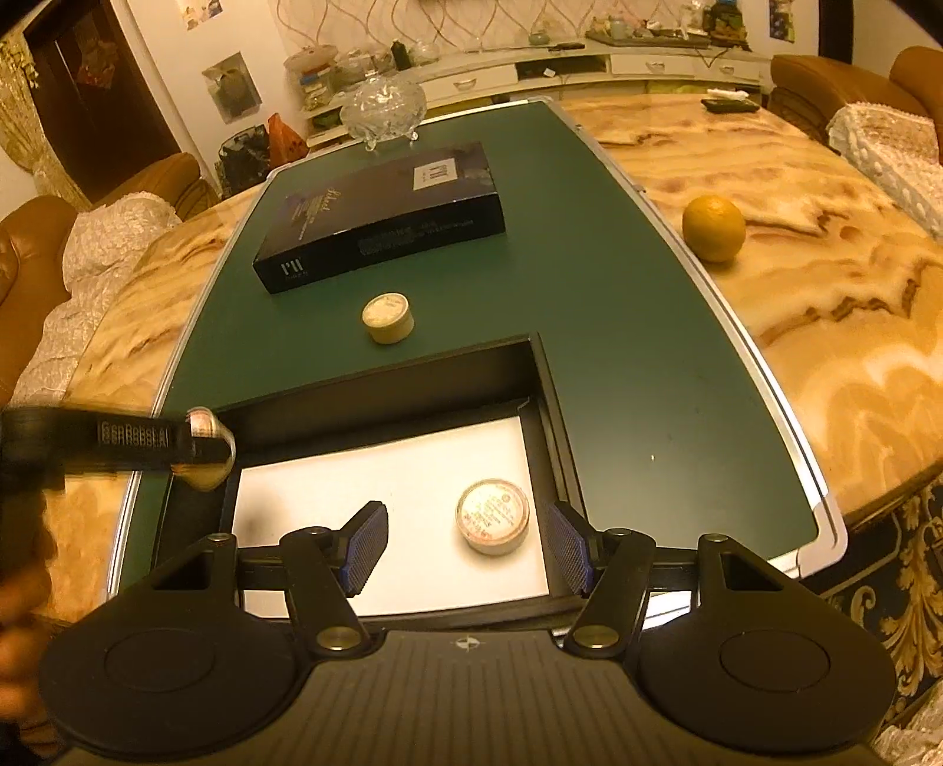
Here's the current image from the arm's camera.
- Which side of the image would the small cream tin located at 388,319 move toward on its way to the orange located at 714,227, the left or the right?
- Right.
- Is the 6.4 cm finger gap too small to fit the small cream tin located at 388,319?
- No.
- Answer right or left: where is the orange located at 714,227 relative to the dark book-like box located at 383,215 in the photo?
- Right.
